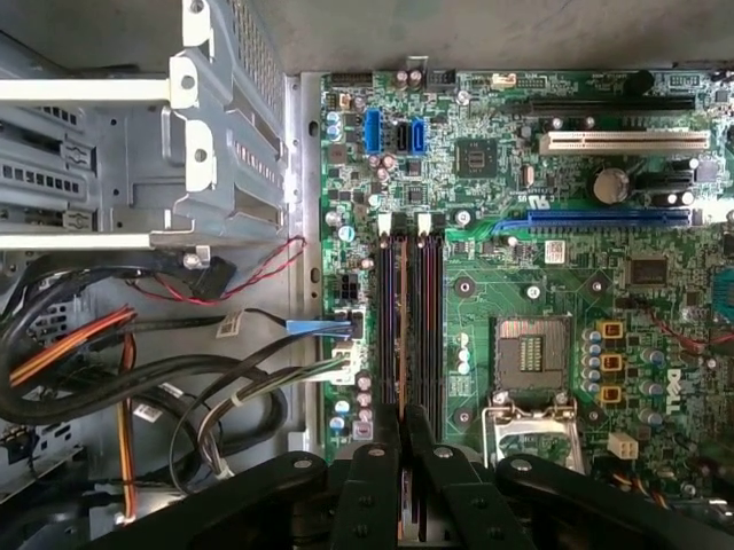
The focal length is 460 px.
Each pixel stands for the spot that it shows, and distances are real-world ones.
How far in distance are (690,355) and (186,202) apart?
0.280 meters

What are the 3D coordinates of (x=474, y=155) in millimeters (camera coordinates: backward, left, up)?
(-250, -59, 69)

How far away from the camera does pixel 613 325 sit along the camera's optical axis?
25.1 centimetres

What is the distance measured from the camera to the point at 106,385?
0.642 feet

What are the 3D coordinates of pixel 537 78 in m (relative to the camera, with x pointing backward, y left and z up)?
(-0.249, -0.094, 0.111)

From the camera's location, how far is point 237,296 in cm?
26.8

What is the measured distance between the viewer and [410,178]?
25.2 centimetres

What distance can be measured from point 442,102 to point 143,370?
20.6 cm

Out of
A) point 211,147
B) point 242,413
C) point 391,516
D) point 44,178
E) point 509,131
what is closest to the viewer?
point 391,516

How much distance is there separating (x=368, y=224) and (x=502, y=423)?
135mm

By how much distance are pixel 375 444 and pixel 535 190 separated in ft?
0.610

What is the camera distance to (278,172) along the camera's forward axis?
23.4cm

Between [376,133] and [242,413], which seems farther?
[242,413]

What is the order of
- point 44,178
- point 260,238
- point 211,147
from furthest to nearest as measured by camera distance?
1. point 44,178
2. point 260,238
3. point 211,147

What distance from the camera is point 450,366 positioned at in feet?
0.846

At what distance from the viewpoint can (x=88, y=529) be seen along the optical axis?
22.4cm

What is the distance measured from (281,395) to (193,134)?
18.1 cm

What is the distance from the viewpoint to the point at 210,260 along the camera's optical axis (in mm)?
216

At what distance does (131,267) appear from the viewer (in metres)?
0.174

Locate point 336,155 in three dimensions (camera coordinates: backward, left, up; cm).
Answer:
(-24.9, 1.7, 6.8)

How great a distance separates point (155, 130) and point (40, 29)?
7.0 centimetres

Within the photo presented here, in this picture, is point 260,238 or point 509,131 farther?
point 509,131

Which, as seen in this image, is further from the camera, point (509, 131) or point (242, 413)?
point (242, 413)
